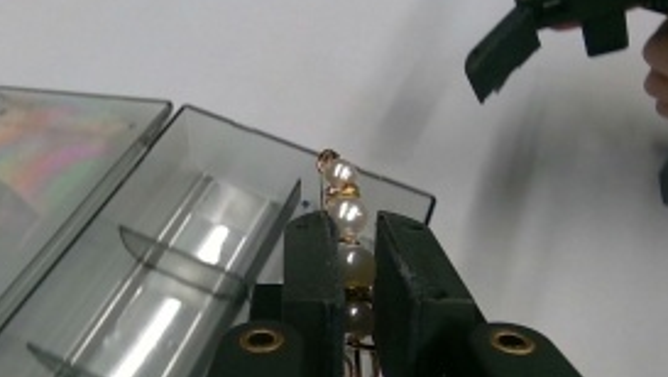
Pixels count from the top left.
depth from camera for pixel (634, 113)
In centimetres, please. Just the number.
36.4
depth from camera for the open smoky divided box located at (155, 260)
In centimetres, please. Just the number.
23.9
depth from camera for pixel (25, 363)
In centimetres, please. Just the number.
18.7
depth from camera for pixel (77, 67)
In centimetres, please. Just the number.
31.7
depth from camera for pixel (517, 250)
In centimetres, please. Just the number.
27.8
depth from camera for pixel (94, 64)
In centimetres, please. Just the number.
32.0
